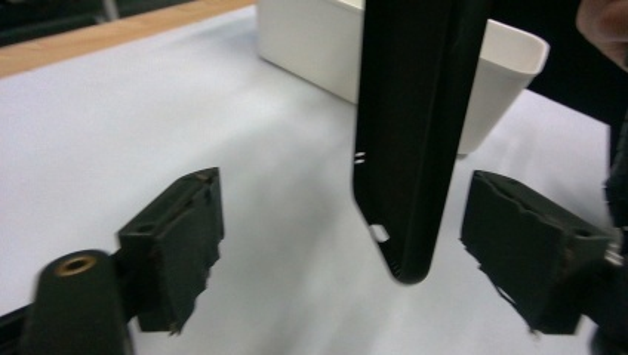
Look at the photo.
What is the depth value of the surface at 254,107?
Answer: Roughly 31.5 centimetres
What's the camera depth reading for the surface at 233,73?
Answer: Roughly 35.1 centimetres
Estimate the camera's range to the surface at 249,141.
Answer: Roughly 28.1 centimetres
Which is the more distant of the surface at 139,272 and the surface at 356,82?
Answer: The surface at 356,82
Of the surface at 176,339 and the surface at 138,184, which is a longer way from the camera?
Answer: The surface at 138,184
